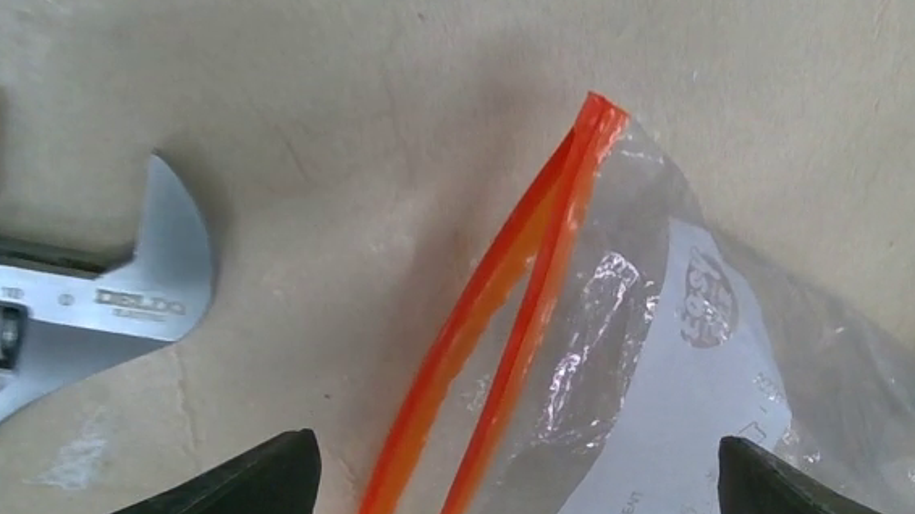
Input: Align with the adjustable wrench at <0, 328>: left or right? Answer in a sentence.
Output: The adjustable wrench at <0, 328> is positioned to the gripper's left.
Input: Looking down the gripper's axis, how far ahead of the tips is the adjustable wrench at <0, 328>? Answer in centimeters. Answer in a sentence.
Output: In the pointing direction, the distance still to close between the jaws and the adjustable wrench at <0, 328> is 2.5 centimetres.
